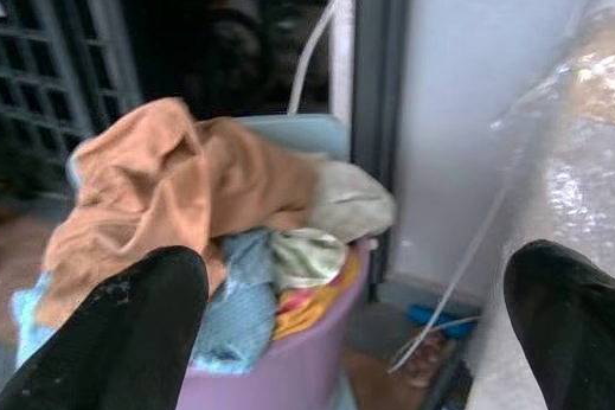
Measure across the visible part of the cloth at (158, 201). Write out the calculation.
Real size ≈ 23.9 cm
Edges: (63, 223), (313, 168)
Size in pixels = sqrt((313 - 63)^2 + (223 - 168)^2) = 256 px
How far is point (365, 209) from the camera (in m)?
0.504
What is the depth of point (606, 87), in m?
0.298
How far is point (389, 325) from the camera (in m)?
1.073
